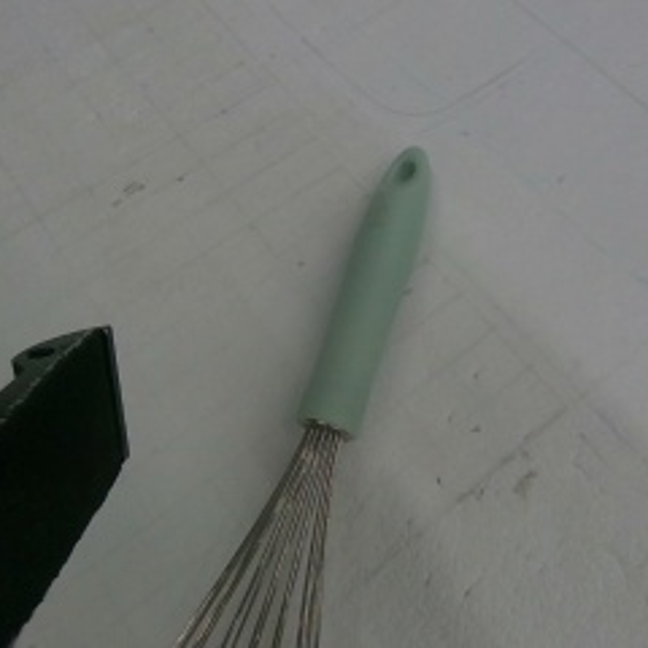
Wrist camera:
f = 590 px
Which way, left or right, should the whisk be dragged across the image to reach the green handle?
Right.
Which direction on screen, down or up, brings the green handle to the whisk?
Down.
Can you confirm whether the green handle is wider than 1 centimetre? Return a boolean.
True
